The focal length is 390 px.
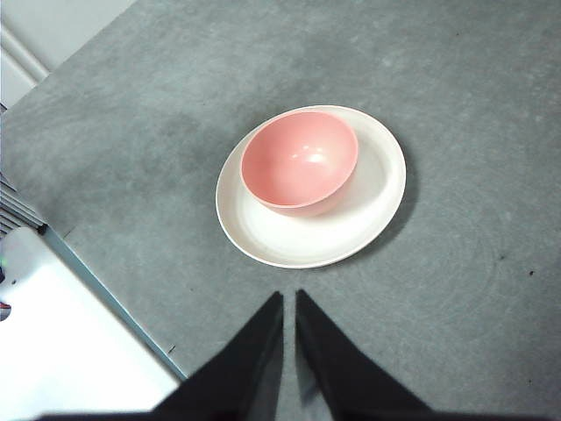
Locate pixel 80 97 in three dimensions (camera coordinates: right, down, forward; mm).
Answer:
(-333, -179, 638)

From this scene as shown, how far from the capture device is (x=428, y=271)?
0.35 m

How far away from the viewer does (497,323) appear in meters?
0.32

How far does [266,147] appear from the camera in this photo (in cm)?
42.8

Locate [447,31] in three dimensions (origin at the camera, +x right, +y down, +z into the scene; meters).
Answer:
(0.201, -0.225, 0.500)

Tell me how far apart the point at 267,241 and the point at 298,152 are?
107mm

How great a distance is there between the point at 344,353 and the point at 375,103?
16.94 inches

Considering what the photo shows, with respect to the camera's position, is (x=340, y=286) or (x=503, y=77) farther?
(x=503, y=77)

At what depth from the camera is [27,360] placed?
0.42m

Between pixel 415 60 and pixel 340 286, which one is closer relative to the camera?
pixel 340 286

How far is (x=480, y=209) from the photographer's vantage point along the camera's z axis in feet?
1.22

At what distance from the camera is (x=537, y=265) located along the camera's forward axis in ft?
1.09

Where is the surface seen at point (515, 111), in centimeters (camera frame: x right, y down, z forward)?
(23.8, -10.2, 41.4)

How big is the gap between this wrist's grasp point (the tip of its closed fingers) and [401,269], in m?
0.26

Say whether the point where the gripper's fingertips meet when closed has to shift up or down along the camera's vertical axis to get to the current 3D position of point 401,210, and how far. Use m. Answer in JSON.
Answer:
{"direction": "up", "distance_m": 0.028}

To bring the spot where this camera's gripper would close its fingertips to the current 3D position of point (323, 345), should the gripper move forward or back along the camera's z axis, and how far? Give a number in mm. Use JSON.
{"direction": "back", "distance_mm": 36}

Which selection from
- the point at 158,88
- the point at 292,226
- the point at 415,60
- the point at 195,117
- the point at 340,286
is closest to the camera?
the point at 340,286

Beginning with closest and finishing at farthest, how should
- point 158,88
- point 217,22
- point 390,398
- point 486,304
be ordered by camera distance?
point 390,398 < point 486,304 < point 158,88 < point 217,22

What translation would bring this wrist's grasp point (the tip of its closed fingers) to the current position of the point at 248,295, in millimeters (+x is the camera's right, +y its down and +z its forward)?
(-40, 56, 269)

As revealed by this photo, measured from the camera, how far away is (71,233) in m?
0.50

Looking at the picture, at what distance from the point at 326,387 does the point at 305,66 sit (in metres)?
0.52

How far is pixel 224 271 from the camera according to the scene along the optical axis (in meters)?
0.41

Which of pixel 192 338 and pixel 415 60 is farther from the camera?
pixel 415 60

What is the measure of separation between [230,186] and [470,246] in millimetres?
256

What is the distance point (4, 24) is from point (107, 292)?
3.970 ft

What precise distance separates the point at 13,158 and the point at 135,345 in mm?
399

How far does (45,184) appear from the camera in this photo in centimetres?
55.5
